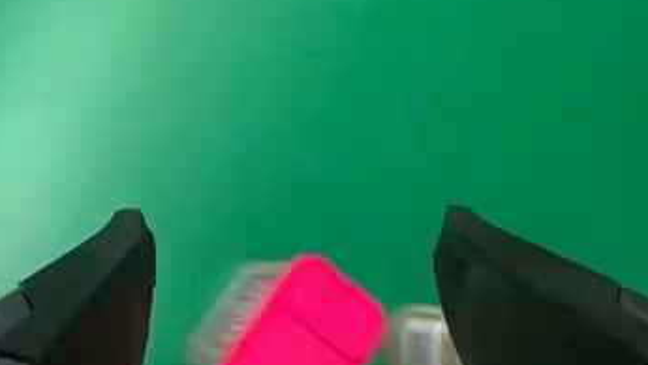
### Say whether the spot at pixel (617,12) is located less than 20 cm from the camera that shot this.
No

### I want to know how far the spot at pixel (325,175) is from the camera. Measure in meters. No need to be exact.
~0.35 m

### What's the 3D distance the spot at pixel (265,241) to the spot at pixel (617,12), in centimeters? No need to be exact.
~31 cm

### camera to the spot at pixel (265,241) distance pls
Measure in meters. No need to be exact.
~0.33 m

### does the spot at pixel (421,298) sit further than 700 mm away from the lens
No

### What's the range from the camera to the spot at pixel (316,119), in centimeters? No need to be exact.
~36 cm

